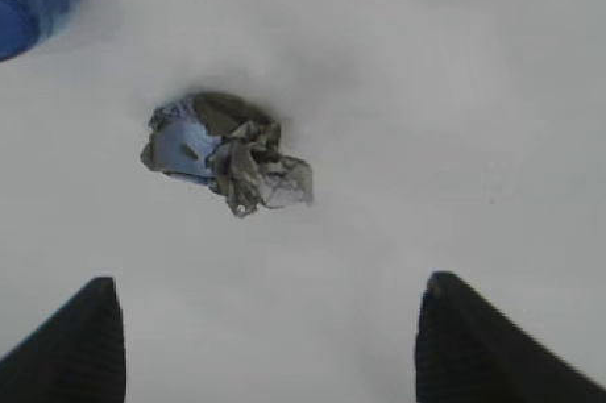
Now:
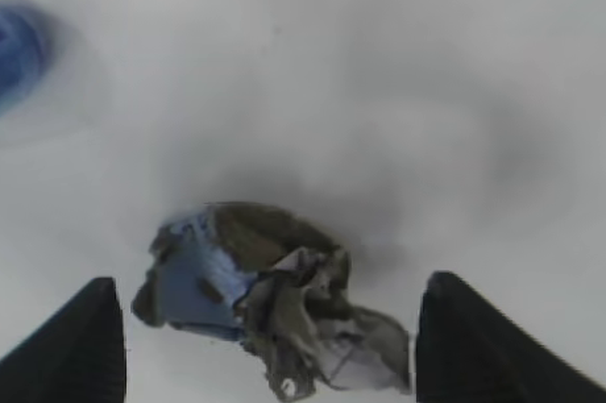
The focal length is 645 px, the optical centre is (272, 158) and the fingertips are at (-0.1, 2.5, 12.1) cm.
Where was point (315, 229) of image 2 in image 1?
[258, 110]
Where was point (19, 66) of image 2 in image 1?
[68, 0]
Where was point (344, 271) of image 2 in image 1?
[276, 136]
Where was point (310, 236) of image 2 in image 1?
[254, 114]
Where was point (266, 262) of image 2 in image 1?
[227, 130]
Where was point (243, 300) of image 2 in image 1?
[211, 156]
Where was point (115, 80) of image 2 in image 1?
[124, 10]
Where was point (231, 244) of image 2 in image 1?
[204, 117]
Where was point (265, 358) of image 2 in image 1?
[226, 193]
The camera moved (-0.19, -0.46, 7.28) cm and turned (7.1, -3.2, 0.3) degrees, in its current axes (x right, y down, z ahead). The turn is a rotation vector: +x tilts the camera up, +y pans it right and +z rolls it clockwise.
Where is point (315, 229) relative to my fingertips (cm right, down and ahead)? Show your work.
Match in image 1: (258, 110)
Lens distortion: small
Without the rotation = (258, 110) rotated by (-7.1, 3.2, -0.3) degrees = (294, 190)
Disparity in y = 190 - 229 = -39 px
Pixels from centre = 190 - 158 = 32 px
Depth = (focal length · move down - pixels from centre · move ahead) / disparity = (645 · (-0.46) - 32 · 7.28) / (-39) = (-296.7 - 232.96) / (-39) = -529.66 / (-39) = 13.6 cm
Right of the camera = (x - centre x) · depth / focal length = (315 - 272) · 13.6 / 645 = 0.9 cm
Down from the camera = (y - centre y) · depth / focal length = (229 - 158) · 13.6 / 645 = 1.5 cm
Offset = (right, down, depth) - fingertips = (0.9, 1.5, 13.6) - (-0.1, 2.5, 12.1) = (1.0, -1.0, 1.5) cm
Would closing now pinch that exact spot? no
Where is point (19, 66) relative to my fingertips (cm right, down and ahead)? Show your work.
Match in image 1: (68, 0)
Lens distortion: small
Without the rotation = (68, 0) rotated by (-7.1, 3.2, -0.3) degrees = (110, 85)
Disparity in x = 110 - 19 = 91 px
Pixels from centre = 110 - 272 = -162 px
Depth = (focal length · move right - pixels from centre · move ahead) / disparity = (645 · (-0.19) - (-162) · 7.28) / 91 = (-122.55 - (-1179.36)) / 91 = 1056.81 / 91 = 11.6 cm
Right of the camera = (x - centre x) · depth / focal length = (19 - 272) · 11.6 / 645 = -4.6 cm
Down from the camera = (y - centre y) · depth / focal length = (66 - 158) · 11.6 / 645 = -1.7 cm
Offset = (right, down, depth) - fingertips = (-4.6, -1.7, 11.6) - (-0.1, 2.5, 12.1) = (-4.5, -4.2, -0.5) cm
Would closing now pinch that exact spot? no
